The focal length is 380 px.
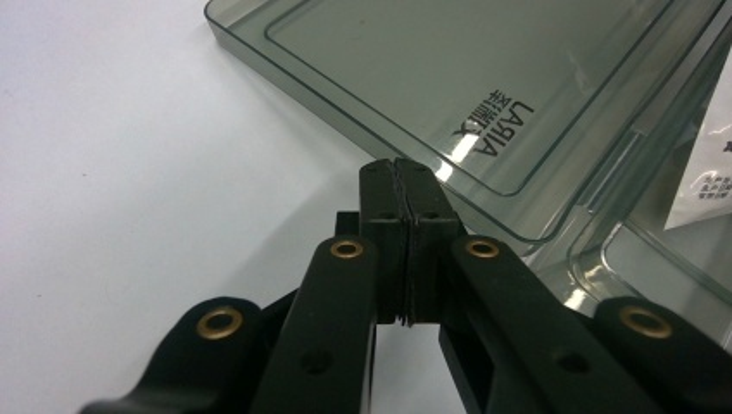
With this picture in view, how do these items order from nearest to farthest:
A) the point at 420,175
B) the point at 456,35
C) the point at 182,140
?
the point at 420,175 → the point at 182,140 → the point at 456,35

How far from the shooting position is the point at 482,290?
6.5 cm

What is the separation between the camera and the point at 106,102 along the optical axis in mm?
127

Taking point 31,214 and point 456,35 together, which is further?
point 456,35

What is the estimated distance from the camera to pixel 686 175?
0.111 metres

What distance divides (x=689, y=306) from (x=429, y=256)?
0.334 feet

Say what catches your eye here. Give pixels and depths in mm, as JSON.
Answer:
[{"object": "slip", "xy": [708, 173], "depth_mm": 110}]

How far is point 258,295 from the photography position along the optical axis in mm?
110

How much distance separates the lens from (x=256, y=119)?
5.15 inches

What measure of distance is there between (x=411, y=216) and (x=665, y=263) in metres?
0.102

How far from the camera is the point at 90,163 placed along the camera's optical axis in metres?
0.119

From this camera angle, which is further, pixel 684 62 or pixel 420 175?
pixel 684 62

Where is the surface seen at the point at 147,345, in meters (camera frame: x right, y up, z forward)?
(-0.060, -0.038, 0.102)

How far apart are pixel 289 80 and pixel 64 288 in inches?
3.67

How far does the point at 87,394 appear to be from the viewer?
97 millimetres

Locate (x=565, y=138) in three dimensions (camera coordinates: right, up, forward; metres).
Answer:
(0.075, 0.026, 0.141)

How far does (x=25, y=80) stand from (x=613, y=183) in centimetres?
20.9

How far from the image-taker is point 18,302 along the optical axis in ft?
0.335
